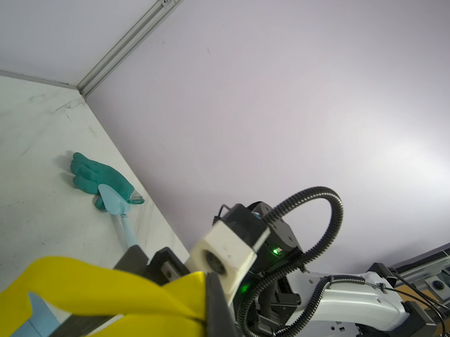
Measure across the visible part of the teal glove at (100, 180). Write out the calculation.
Actual span ≈ 20.2 cm
Edges: (70, 167), (144, 200)
Apparent span = sqrt((144 - 70)^2 + (200 - 167)^2) = 81 px
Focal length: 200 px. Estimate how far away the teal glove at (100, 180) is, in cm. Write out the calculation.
Distance = focal length * actual span / apparent span = 200 * 20.2 / 81 = 49.9 cm
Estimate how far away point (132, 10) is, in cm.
53.6
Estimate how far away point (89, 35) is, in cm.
51.6
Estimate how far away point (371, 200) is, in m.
0.615
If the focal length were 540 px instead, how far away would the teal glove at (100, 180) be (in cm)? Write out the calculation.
Distance = focal length * actual span / apparent span = 540 * 20.2 / 81 = 134.7 cm
